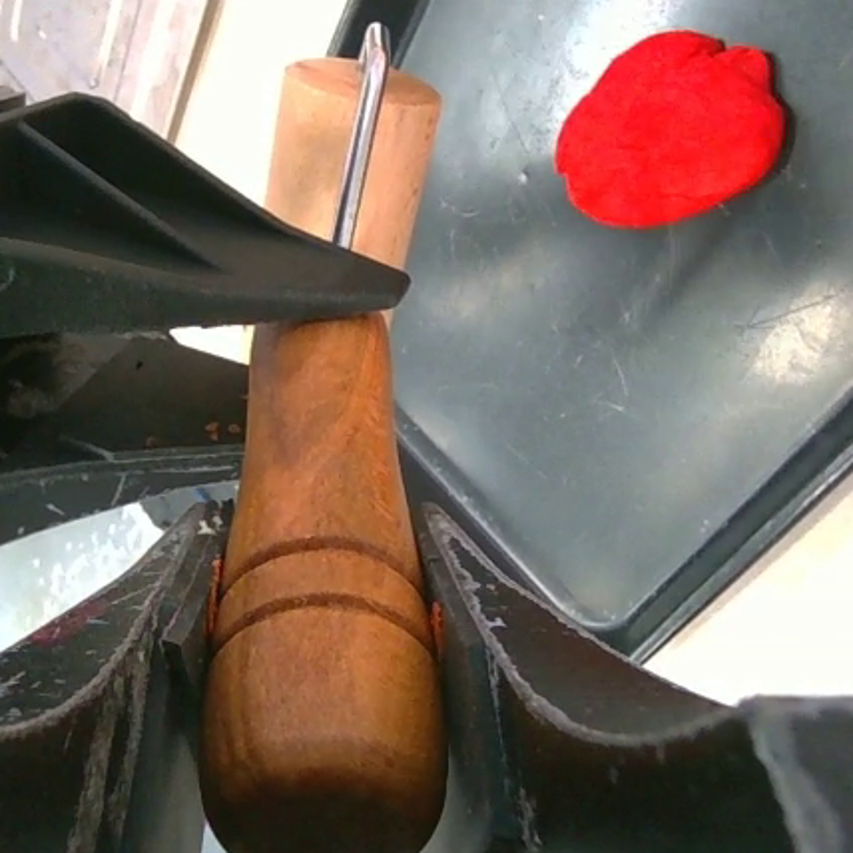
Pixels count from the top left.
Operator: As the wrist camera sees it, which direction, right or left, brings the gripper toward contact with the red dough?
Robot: right
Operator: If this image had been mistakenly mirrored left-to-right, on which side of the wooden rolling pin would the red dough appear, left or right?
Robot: left
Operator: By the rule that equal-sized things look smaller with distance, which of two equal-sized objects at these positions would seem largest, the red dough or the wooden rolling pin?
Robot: the wooden rolling pin
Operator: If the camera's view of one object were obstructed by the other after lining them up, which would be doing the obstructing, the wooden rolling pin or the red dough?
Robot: the wooden rolling pin
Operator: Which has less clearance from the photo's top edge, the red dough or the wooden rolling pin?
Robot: the red dough
